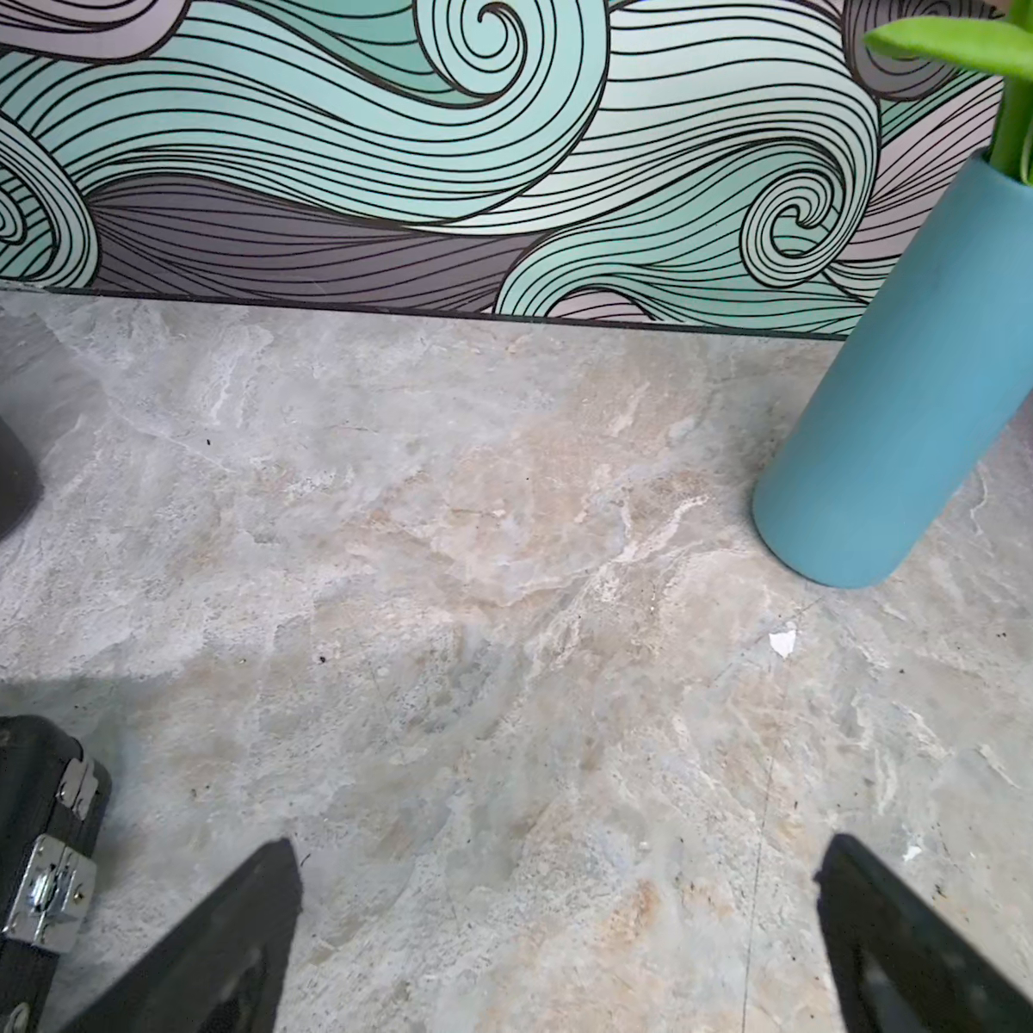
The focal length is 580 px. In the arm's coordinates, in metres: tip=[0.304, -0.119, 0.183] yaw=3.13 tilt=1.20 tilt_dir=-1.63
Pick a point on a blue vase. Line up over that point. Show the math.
Blue vase: pixel (1012, 256)
Where the gripper would land: (501, 986)
Error right in the image ~ 0.184 m
Error up in the image ~ 0.206 m
Image right, in the arm's axes = (cos(yaw), sin(yaw)) = (cos(3.13), sin(3.13)) = (-1.000, 0.012)
Image up, in the arm's axes = (-sin(yaw), cos(yaw)) = (-0.012, -1.000)
Move = error right * image right + error up * image up = 0.184 * (-1.000, 0.012) + 0.206 * (-0.012, -1.000) = (-0.186, -0.204) m
Goal = tip + move = (0.304, -0.119) + (-0.186, -0.204) = (0.118, -0.323) m
Length of the move = sqrt((-0.186)**2 + (-0.204)**2) = 0.276 m
Lined up before moving (within 0.02 m)? 0.276 >= 0.02, so no
